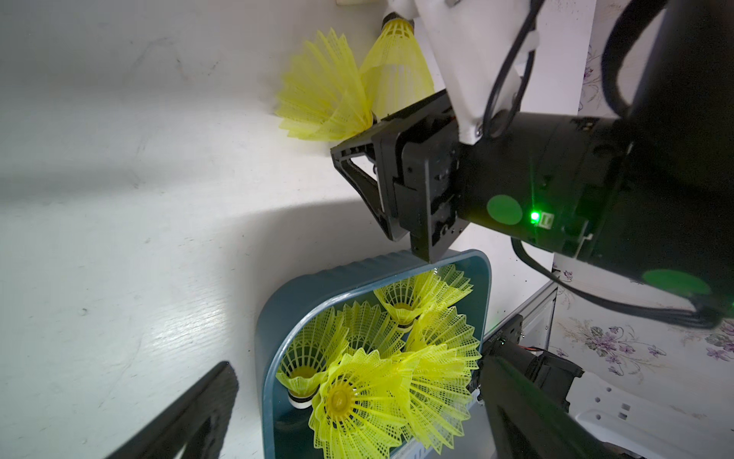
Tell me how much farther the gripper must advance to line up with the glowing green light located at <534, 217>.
3.4 centimeters

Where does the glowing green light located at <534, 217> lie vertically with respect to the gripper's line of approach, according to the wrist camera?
up 4.3 centimeters

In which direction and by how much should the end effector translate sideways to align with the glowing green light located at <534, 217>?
right 7.1 centimeters

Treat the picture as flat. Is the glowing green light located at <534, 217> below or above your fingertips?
above

